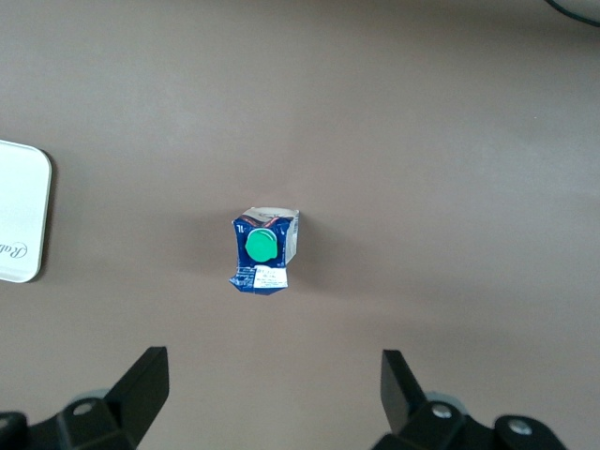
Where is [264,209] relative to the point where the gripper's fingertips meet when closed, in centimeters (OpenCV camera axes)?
(-4.6, -8.5, 38.8)

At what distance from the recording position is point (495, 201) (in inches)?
21.83

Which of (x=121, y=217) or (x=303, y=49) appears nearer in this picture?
(x=303, y=49)

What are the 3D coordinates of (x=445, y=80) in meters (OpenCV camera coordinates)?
(0.212, -0.217, 0.533)

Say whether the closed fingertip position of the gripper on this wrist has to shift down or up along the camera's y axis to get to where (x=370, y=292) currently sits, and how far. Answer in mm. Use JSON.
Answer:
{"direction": "down", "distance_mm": 46}

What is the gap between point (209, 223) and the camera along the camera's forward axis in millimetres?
572

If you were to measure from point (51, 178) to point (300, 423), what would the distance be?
1.867ft

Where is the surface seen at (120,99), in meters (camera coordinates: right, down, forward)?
(-0.278, -0.194, 0.550)

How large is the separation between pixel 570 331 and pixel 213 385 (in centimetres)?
59.1

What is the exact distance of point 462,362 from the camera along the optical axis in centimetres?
59.0

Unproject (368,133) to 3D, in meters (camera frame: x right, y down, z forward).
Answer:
(0.100, -0.140, 0.546)

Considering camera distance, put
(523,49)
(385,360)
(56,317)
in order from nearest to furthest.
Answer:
(385,360) → (523,49) → (56,317)

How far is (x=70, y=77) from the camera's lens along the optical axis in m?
0.548

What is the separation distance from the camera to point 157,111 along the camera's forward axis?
0.551 meters

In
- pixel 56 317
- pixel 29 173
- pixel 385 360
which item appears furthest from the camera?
pixel 56 317

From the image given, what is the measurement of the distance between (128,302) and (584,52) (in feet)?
2.604

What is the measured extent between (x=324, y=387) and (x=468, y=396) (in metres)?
0.239

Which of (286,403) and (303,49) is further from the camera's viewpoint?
(286,403)

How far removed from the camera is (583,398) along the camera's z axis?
1.943 feet

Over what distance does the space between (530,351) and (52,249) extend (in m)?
0.795

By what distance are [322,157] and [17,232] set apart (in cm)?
50.3

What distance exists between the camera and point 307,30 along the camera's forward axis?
1.736 feet

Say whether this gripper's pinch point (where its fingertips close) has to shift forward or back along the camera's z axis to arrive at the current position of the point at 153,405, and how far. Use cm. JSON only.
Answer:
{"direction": "back", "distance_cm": 2.8}

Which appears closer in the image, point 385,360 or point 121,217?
point 385,360

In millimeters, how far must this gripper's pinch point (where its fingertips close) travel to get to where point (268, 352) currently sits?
460

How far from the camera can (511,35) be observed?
52.3cm

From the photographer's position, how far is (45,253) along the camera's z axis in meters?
0.586
